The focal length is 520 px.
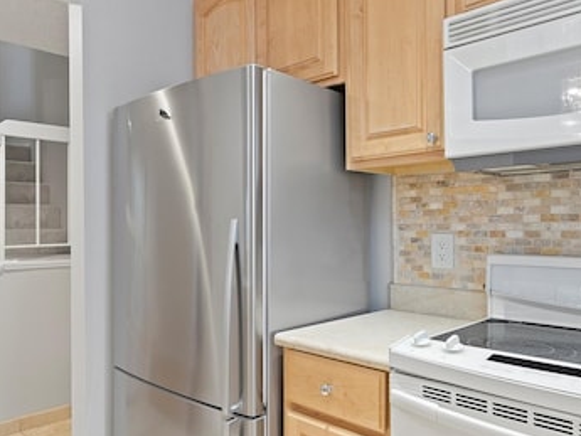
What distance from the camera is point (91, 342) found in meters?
2.05

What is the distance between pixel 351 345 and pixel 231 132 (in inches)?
28.3

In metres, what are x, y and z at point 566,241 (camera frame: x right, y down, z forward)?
(0.81, 0.07, 1.66)

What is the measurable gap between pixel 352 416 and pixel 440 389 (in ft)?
1.02

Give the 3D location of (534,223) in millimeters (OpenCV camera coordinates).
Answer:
(748, 17, 1711)

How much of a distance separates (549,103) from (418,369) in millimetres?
735

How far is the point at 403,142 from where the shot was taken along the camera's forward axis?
1.67m

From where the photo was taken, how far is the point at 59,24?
112 inches

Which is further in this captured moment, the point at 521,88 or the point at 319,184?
the point at 319,184

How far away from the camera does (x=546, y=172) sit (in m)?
1.69

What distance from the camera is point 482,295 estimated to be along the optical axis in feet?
5.90

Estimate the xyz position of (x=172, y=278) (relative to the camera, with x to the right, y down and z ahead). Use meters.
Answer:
(-0.41, 0.21, 1.76)

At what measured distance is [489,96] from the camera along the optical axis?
1.48 metres

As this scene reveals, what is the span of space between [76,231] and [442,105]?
1.44m

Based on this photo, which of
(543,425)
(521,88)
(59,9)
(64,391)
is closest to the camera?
(543,425)

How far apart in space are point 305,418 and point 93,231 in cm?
112

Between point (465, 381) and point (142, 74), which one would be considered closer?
point (465, 381)

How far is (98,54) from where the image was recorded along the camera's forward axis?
210cm

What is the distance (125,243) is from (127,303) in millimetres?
235

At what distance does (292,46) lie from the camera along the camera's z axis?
1973 millimetres

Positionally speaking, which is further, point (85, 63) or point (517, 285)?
point (85, 63)

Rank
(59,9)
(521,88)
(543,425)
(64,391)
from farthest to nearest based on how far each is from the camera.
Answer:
(64,391) → (59,9) → (521,88) → (543,425)

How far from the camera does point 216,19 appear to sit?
2.30 meters
